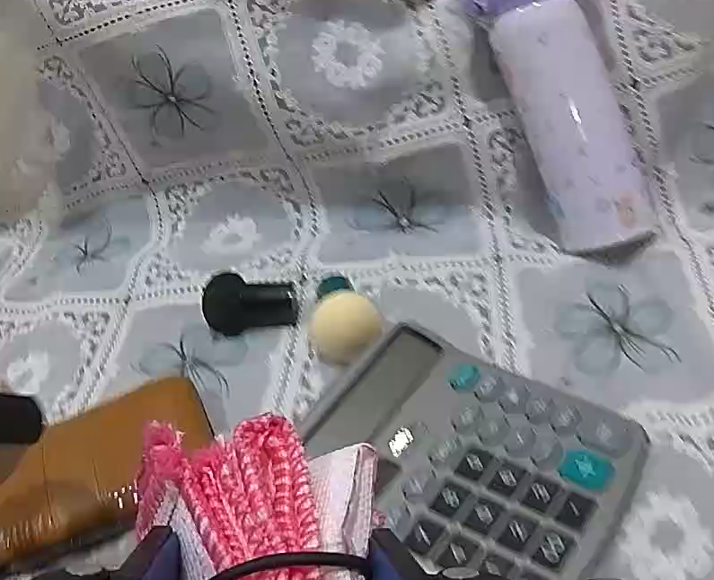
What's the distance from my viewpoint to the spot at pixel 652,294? 35.9 cm
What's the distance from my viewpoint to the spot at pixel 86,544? 29.6 cm
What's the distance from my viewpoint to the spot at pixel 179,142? 46.6 cm
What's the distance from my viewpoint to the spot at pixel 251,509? 12.7 cm
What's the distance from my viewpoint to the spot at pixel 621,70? 38.7 cm
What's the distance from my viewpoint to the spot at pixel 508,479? 27.8 cm
